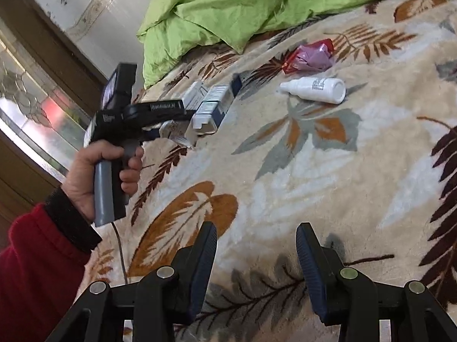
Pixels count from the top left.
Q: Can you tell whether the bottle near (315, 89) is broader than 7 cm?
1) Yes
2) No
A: 2) No
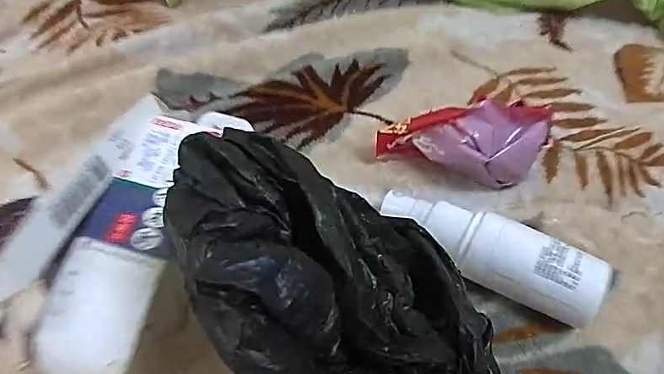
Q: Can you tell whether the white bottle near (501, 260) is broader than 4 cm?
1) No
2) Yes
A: 1) No
